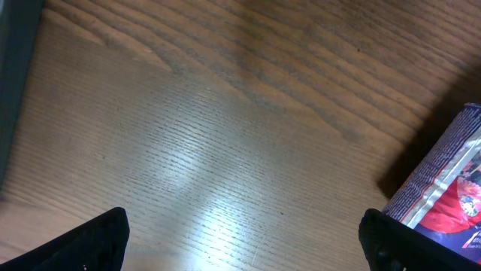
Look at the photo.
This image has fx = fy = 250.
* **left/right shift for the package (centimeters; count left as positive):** -13.8
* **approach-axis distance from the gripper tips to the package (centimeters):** 6.3
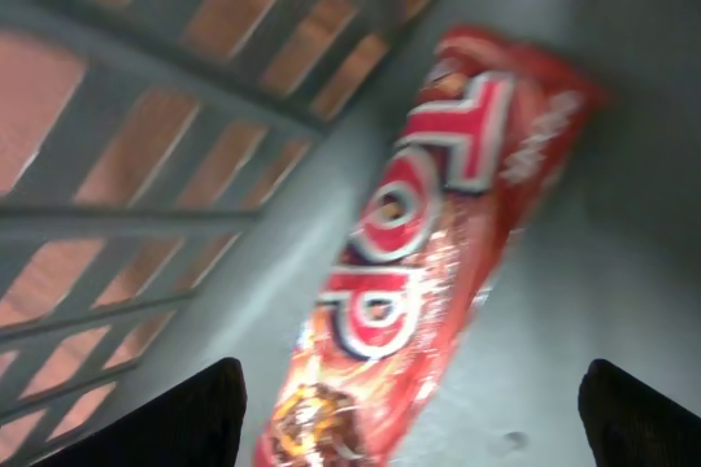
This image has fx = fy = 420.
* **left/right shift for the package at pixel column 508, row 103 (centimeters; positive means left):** -2.7
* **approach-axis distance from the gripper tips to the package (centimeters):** 4.3
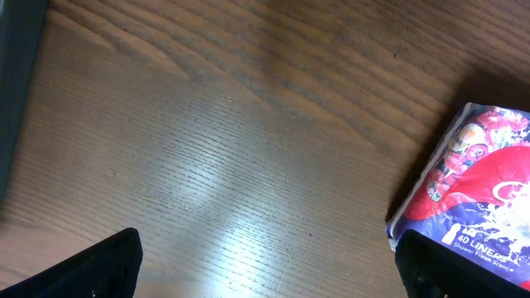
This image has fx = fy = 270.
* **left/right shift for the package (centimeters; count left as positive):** -13.2
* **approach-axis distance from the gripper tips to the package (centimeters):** 7.1
